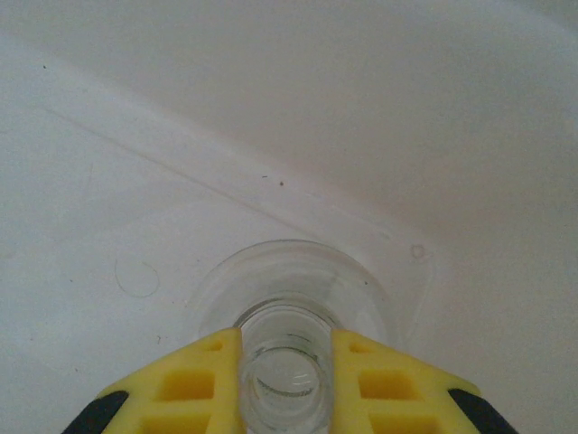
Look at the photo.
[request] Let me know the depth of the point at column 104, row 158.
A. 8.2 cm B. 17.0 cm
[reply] B
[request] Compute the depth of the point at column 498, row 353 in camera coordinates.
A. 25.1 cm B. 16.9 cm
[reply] B
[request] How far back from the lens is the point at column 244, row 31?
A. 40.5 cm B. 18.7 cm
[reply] B
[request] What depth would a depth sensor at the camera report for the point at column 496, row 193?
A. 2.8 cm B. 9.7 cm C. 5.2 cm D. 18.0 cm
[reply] D
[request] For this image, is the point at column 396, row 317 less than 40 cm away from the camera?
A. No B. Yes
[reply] B
